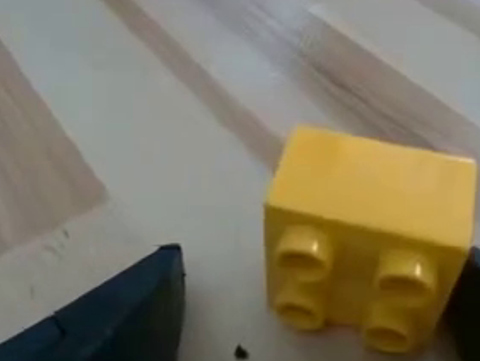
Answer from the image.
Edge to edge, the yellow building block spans 30 mm.
